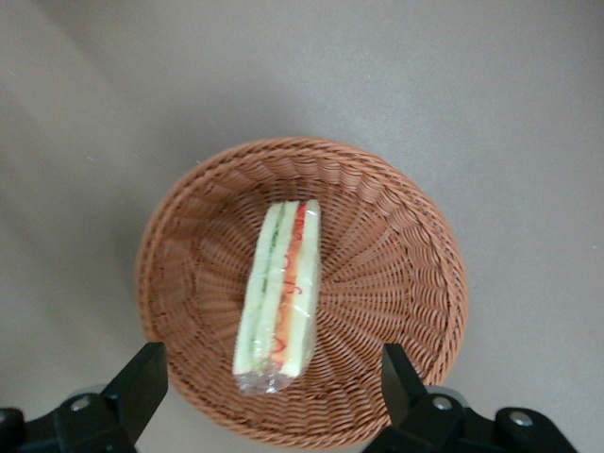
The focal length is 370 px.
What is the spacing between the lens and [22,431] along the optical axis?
0.324 feet

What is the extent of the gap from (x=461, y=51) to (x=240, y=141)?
214 mm

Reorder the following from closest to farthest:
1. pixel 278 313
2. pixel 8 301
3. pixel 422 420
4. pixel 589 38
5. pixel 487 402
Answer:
1. pixel 422 420
2. pixel 278 313
3. pixel 589 38
4. pixel 487 402
5. pixel 8 301

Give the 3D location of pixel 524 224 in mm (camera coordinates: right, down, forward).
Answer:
(208, -7, 345)

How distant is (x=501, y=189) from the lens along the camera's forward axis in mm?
340

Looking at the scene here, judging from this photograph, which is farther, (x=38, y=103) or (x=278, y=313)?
(x=38, y=103)

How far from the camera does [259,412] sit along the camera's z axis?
36.9 cm

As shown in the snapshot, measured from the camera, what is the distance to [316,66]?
33.2 cm

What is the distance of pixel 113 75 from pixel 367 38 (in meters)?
0.242

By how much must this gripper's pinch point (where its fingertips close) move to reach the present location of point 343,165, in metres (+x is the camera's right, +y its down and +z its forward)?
(0.044, -0.106, 0.136)

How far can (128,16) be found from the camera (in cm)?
33.8

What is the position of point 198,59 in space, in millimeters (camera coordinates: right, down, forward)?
(-99, -160, 340)

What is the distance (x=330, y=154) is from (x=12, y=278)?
384mm

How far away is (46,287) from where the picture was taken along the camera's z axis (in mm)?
406

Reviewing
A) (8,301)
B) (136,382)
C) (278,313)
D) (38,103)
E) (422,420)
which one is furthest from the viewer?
(8,301)

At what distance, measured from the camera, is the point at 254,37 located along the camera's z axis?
0.332 meters

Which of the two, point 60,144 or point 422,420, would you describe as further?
point 60,144

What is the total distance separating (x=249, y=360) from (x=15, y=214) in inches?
12.70

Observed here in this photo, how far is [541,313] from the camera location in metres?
0.361

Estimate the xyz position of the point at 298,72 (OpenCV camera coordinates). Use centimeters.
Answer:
(-0.5, -14.6, 33.4)

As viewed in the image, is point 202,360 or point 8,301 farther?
point 8,301

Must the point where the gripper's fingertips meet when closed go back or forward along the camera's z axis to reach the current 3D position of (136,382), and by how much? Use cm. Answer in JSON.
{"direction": "back", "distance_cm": 4.3}

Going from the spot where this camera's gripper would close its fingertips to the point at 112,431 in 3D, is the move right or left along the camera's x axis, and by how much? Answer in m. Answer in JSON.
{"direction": "left", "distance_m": 0.034}

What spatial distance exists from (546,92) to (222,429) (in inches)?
18.92

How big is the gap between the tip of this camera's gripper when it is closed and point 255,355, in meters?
0.100

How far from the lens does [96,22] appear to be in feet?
1.122

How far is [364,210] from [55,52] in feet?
1.096
